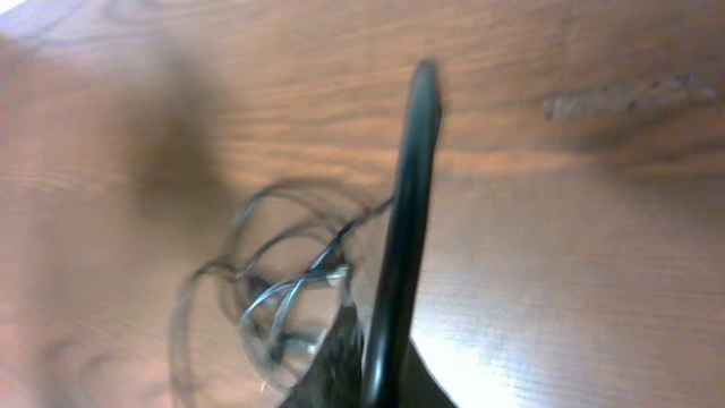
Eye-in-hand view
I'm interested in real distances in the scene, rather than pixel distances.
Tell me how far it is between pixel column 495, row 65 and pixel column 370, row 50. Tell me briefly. About 9.0 cm, straight-line.
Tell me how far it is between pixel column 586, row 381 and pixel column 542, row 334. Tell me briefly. About 2.9 cm, straight-line.
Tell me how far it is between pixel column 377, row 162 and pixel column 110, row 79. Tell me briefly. About 36.9 cm, straight-line.
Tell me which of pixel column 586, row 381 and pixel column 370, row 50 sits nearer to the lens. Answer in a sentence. The nearer one is pixel column 586, row 381.
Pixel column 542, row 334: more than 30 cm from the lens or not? nope
